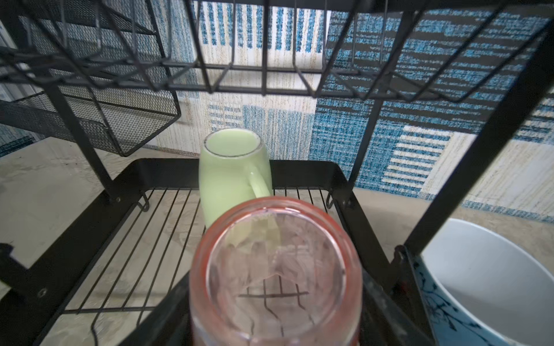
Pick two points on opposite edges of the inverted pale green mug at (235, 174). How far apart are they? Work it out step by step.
Actual size ~ 7.6 cm
Edges: (198, 180), (270, 170)
Apparent size = sqrt((270 - 198)**2 + (180 - 170)**2) = 73 px
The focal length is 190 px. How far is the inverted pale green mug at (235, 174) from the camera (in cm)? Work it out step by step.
Depth = focal length * actual size / apparent size = 190 * 7.6 / 73 = 19.8 cm
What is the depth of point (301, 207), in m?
0.095
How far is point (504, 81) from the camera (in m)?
0.253
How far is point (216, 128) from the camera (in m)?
0.384
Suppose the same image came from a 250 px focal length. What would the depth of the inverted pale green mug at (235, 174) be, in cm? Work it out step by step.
Depth = focal length * actual size / apparent size = 250 * 7.6 / 73 = 26.0 cm
